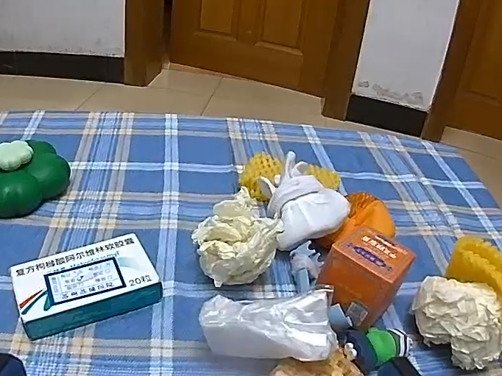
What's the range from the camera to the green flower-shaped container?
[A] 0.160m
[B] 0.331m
B
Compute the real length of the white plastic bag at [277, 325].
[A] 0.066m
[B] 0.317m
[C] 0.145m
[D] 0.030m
A
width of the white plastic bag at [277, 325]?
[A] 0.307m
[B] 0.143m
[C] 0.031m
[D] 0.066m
C
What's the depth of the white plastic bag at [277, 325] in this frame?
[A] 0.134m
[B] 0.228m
B
